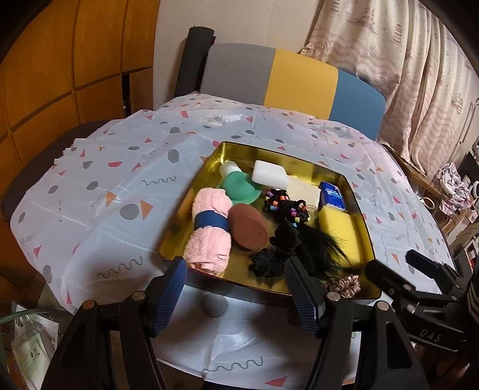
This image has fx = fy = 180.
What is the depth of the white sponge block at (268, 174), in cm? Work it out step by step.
True size ≈ 5.7 cm
Endpoints: (253, 170), (287, 180)
Apparent size = √((287 − 253)² + (180 − 170)²) = 35 px
Distance = focal length × true size ÷ apparent size = 180 × 5.7 ÷ 35 = 29.3 cm
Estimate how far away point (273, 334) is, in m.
0.174
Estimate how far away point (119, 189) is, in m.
0.289
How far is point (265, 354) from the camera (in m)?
0.156
